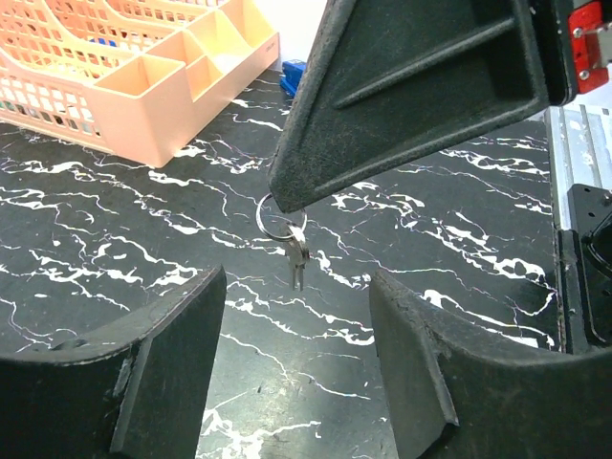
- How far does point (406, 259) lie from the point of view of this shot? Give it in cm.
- approx. 34.6 cm
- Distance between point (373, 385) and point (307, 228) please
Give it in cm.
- approx. 16.0 cm
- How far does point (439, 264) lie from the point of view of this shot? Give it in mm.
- approx. 343 mm
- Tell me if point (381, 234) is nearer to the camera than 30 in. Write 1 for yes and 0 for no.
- 1
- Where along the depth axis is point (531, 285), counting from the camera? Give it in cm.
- approx. 32.8 cm
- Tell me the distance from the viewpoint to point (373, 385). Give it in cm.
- approx. 26.9 cm
